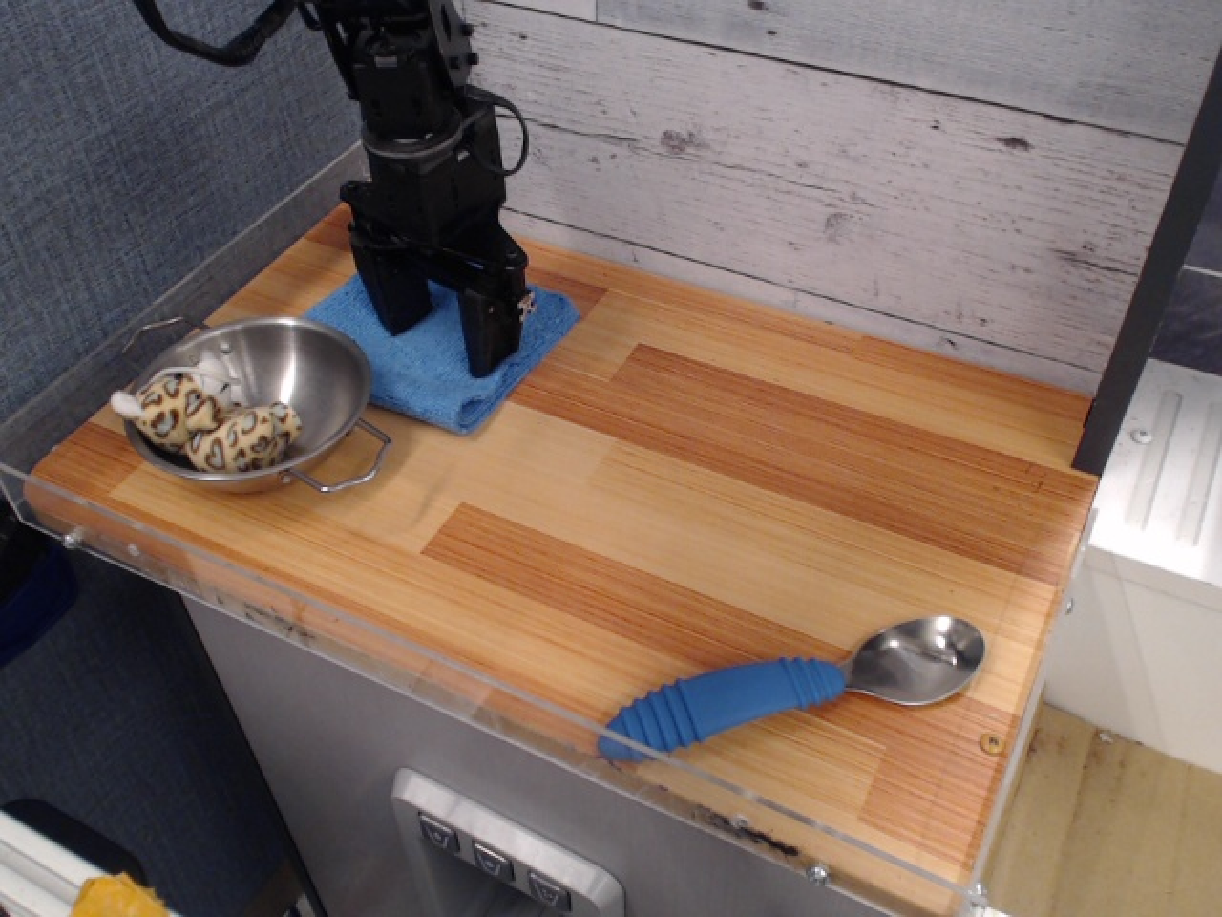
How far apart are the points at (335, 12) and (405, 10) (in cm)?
3.5
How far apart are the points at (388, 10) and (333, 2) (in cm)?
1.9
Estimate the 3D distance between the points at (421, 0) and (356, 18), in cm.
2.4
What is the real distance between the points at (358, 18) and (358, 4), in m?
0.020
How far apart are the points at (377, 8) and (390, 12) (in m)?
0.006
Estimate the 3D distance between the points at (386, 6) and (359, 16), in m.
0.019
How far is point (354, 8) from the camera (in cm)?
40.0
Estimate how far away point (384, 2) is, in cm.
39.1
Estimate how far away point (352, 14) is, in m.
0.408
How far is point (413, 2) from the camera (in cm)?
40.4
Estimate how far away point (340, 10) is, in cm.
40.3
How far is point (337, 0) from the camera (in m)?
0.390
